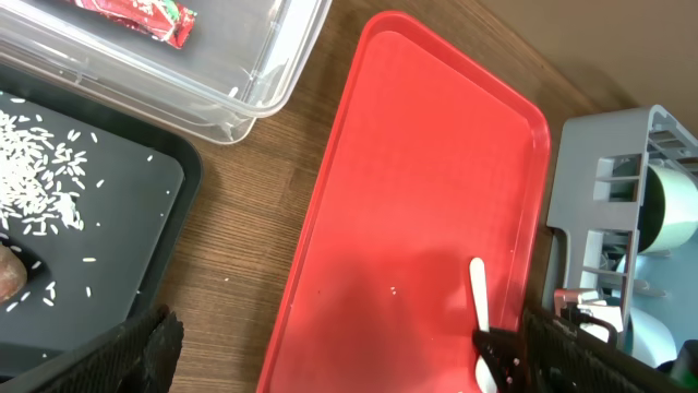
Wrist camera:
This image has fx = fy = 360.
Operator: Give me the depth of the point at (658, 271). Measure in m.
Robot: 0.453 m
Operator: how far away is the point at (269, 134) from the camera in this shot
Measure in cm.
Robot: 30.5 cm
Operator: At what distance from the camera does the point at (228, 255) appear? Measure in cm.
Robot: 28.5 cm
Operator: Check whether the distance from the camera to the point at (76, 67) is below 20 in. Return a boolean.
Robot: True
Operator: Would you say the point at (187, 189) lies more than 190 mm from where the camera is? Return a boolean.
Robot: True
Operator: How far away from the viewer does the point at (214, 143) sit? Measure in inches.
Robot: 11.2 in
